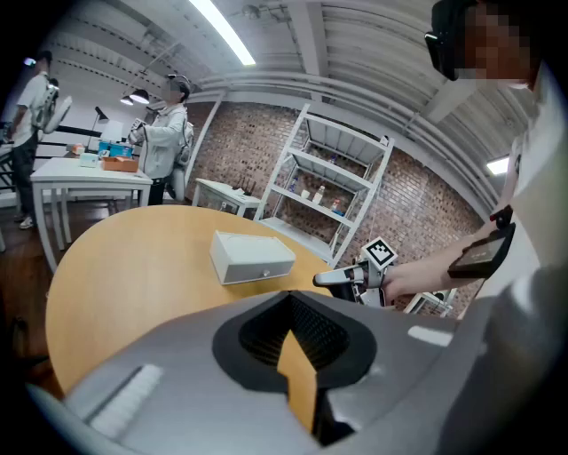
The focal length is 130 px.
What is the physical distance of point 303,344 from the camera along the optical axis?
85mm

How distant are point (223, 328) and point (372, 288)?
282 millimetres

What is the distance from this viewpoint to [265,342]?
74 millimetres

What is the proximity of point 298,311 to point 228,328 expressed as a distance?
0.186ft

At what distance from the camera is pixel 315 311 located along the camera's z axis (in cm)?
7.5

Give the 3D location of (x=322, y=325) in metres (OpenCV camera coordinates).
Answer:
(0.022, 0.060, 0.069)

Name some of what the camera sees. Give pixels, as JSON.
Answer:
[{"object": "pale grey box", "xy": [252, 256]}, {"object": "round wooden table", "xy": [134, 266]}, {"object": "white shelf rack", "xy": [333, 190]}]

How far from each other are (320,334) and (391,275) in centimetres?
25.6

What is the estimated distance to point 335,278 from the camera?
0.863 ft

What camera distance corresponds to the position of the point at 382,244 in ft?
0.868

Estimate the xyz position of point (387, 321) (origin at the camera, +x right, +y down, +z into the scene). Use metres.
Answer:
(0.055, 0.051, 0.053)

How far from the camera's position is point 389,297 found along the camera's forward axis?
0.716ft

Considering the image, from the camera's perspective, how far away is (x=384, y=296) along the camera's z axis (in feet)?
0.738

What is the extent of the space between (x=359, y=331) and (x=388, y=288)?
0.261 m

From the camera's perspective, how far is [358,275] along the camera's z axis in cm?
24.9
